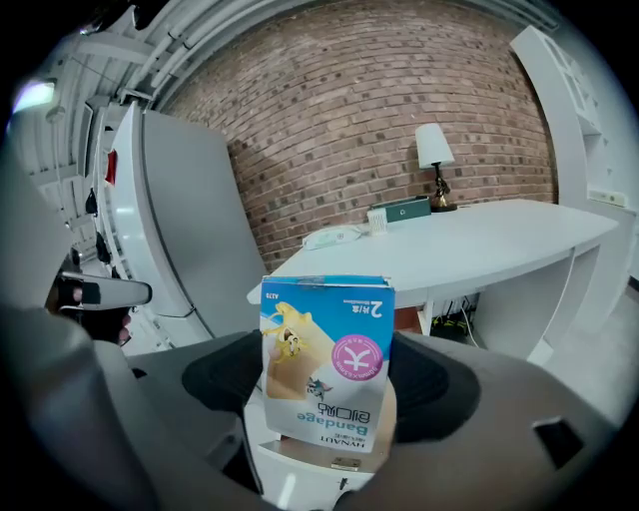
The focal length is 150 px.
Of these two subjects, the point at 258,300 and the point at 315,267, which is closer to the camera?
the point at 258,300

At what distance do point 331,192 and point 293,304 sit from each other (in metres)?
0.795

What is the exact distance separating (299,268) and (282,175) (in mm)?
662

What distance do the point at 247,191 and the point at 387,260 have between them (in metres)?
0.943

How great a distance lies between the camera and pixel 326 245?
0.496 meters

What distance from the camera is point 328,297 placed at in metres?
0.075

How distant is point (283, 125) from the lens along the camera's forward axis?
0.695 meters

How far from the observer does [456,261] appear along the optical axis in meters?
0.229

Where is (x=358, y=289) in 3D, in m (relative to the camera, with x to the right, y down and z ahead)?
(0.018, 0.017, 0.072)

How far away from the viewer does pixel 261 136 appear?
0.737 m

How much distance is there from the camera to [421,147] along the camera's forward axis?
52.7 centimetres

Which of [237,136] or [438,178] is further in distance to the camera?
[237,136]

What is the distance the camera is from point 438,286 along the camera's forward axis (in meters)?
0.203

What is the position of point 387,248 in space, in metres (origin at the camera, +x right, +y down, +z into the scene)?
(0.170, -0.019, 0.373)

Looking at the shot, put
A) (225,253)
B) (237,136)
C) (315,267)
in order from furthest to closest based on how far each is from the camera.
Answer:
1. (237,136)
2. (225,253)
3. (315,267)

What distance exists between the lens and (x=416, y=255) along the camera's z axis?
0.294m

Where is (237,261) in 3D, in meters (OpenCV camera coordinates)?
(-0.449, 0.036, 0.737)

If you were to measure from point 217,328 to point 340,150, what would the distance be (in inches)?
40.74

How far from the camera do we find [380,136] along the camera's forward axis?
62.7 cm

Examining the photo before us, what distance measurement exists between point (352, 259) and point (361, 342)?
301 millimetres

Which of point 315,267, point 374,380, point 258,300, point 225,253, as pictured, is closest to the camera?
point 374,380

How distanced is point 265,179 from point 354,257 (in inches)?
30.73

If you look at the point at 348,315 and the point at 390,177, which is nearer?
the point at 348,315
